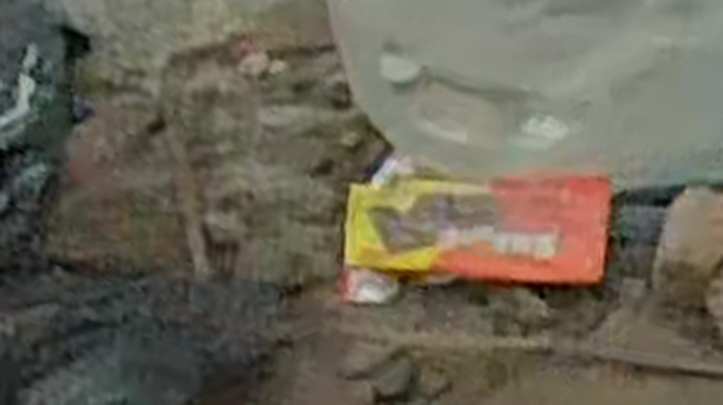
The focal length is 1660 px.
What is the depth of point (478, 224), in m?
0.814
